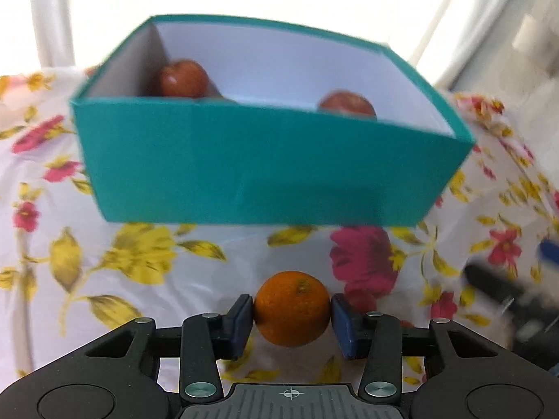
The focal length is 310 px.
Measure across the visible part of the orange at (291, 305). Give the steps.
Physical size ≈ 3.3 cm
Opposite edges: (291, 271), (291, 346)
Apparent size = 346 − 271 = 75 px
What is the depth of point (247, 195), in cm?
21.3
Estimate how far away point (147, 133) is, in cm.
15.5
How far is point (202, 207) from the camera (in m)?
0.216
